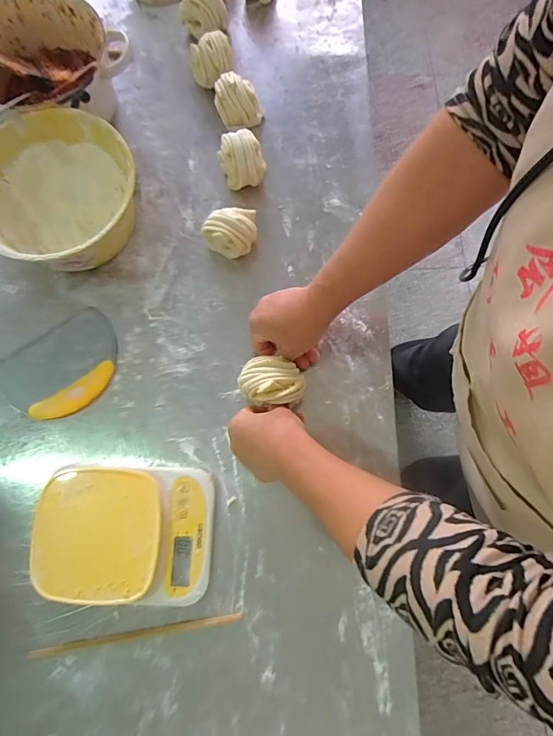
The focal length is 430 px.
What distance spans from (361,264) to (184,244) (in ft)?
0.95

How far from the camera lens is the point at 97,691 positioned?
468 mm

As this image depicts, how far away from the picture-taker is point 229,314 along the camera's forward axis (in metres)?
0.57

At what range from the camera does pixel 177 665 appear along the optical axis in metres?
0.47

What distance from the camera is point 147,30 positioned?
2.304ft

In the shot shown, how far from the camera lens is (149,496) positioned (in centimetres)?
49.2

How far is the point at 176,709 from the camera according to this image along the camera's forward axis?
46.3 cm

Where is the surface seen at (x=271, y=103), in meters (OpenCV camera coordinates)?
(-0.008, -0.390, 0.634)

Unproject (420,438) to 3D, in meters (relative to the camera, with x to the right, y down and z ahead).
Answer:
(0.430, 0.212, 1.286)

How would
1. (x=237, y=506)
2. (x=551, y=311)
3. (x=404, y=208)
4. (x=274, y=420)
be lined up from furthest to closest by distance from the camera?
(x=237, y=506) → (x=274, y=420) → (x=404, y=208) → (x=551, y=311)

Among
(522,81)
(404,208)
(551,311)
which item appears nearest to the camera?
(551,311)

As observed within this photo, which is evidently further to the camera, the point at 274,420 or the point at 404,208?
the point at 274,420

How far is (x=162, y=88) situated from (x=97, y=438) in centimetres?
52.6

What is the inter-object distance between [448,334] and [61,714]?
79.9cm

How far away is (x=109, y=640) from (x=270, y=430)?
30.5cm

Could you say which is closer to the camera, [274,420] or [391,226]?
[391,226]

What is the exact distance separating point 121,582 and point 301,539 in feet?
0.67

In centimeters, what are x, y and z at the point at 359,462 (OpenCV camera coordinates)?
(10.2, 11.6, 52.6)

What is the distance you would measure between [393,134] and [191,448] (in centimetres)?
149.0

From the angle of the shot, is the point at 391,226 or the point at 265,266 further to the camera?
the point at 265,266

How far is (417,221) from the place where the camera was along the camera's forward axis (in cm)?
37.0

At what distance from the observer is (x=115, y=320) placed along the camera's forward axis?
1.868 ft

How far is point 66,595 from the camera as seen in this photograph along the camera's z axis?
1.525 ft
